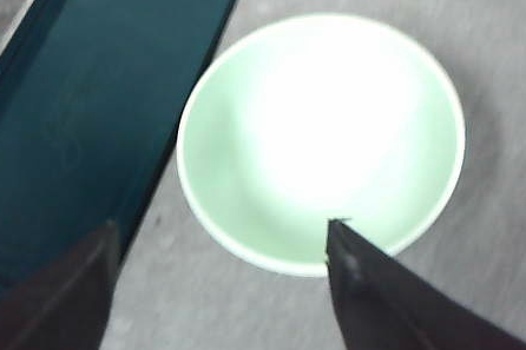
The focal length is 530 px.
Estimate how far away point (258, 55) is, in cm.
31.6
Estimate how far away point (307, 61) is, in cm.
32.6
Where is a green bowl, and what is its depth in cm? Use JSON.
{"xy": [326, 118], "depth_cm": 32.2}
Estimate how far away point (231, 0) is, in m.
0.374
